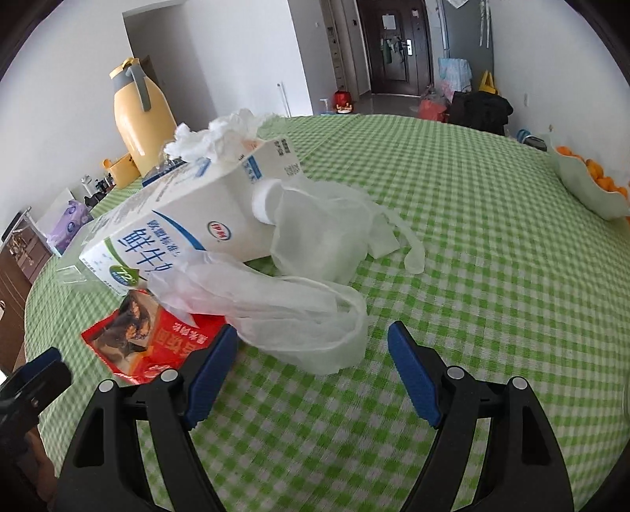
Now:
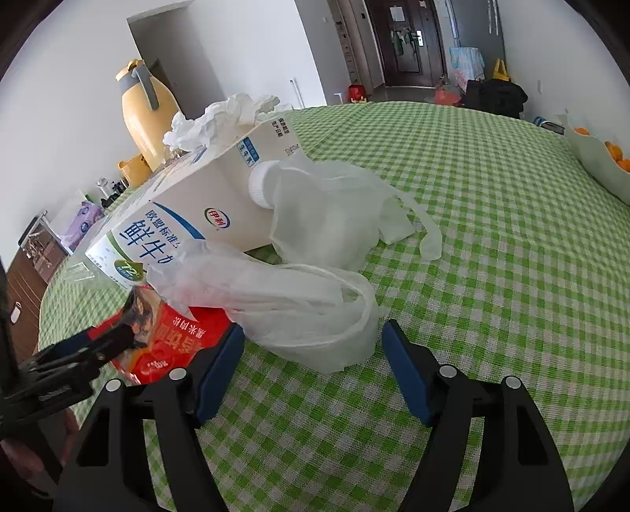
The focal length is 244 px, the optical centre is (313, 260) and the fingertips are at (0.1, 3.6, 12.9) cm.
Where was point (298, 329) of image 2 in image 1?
[298, 336]
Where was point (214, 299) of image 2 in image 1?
[218, 308]
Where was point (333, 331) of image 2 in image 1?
[330, 338]
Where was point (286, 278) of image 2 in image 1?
[287, 290]
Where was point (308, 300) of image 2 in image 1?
[307, 310]
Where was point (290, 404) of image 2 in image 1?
[291, 403]
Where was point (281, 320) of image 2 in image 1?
[282, 328]
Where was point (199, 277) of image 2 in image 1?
[204, 286]
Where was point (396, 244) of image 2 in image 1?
[383, 259]
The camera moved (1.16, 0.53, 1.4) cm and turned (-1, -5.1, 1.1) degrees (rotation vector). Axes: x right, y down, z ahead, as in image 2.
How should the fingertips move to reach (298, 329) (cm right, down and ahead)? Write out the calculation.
In image 1: (298, 336)
Lens distortion: small
Without the rotation = (298, 336) rotated by (1, 5.1, -1.1) degrees = (321, 331)
Disparity in x = 321 - 298 = 23 px
Pixels from centre = 321 - 313 = 8 px
Depth = (focal length · move right - pixels from centre · move ahead) / disparity = (244 · 1.16 - 8 · 1.4) / 23 = (283.04 - 11.2) / 23 = 271.84 / 23 = 11.8 cm
Right of the camera = (x - centre x) · depth / focal length = (298 - 313) · 11.8 / 244 = -0.7 cm
Down from the camera = (y - centre y) · depth / focal length = (329 - 260) · 11.8 / 244 = 3.3 cm
From the fingertips = (right, down, depth) - fingertips = (-0.7, 3.3, 11.8) - (0.1, 3.6, 12.9) = (-0.8, -0.3, -1.1) cm
Between the fingers? yes
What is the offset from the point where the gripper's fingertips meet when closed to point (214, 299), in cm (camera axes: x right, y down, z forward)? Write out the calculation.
In image 1: (218, 308)
Lens distortion: small
Without the rotation = (218, 308) rotated by (1, 5.1, -1.1) degrees = (243, 304)
Disparity in x = 243 - 214 = 29 px
Pixels from centre = 243 - 313 = -70 px
Depth = (focal length · move right - pixels from centre · move ahead) / disparity = (244 · 1.16 - (-70) · 1.4) / 29 = (283.04 - (-98)) / 29 = 381.04 / 29 = 13.1 cm
Right of the camera ≈ -5.7 cm
Down from the camera ≈ 2.2 cm
From the fingertips = (right, down, depth) - fingertips = (-5.7, 2.2, 13.1) - (0.1, 3.6, 12.9) = (-5.8, -1.4, 0.2) cm
Between the fingers? no
